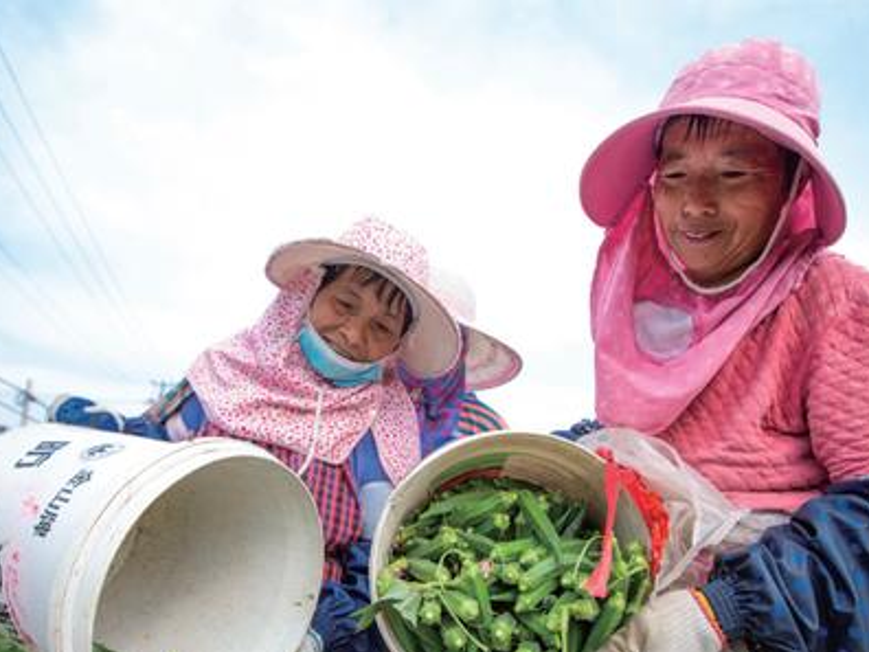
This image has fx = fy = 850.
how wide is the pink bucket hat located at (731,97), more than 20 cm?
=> Yes.
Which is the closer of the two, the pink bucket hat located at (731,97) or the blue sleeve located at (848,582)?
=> blue sleeve
